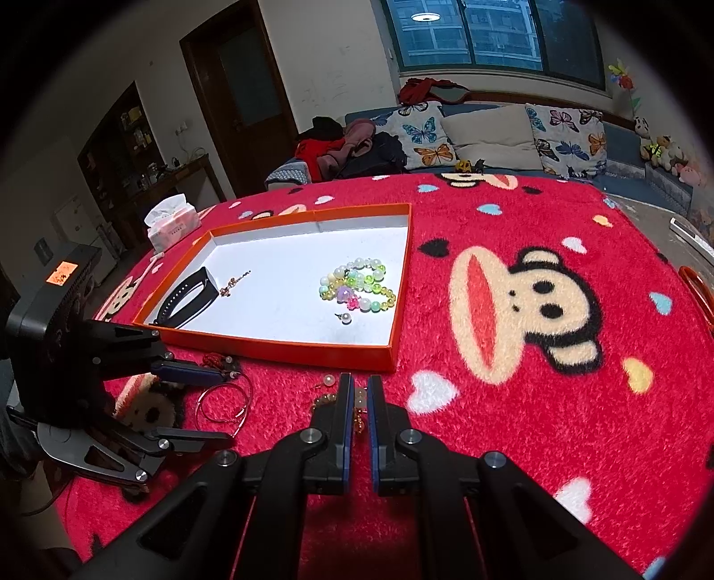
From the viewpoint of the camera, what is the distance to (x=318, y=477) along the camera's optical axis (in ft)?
0.21

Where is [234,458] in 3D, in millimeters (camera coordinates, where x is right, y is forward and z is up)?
(-36, 66, -45)

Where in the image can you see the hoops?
[223, 402]

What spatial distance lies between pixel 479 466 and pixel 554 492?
0.294ft

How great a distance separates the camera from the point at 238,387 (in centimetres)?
19.5

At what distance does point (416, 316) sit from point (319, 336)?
0.254ft

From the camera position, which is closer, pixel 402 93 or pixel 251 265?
pixel 251 265

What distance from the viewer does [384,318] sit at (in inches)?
8.37

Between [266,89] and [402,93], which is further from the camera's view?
[266,89]

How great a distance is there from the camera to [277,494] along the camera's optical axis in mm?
55

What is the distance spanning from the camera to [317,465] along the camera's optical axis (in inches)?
2.75

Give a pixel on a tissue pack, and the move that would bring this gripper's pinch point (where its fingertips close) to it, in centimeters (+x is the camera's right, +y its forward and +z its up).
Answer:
(172, 221), offset (-38.5, 32.4, 21.6)

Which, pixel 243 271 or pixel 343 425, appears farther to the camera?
pixel 243 271

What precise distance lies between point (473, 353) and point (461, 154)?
161.3 cm

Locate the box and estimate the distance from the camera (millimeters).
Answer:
(268, 341), 181 millimeters

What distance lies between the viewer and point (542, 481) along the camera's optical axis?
0.10 m

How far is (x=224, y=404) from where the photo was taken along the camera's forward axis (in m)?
0.18

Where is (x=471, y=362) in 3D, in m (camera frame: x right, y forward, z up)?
(0.077, 0.171, -0.036)

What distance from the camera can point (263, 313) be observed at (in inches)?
9.76

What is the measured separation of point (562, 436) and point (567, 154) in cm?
181.7
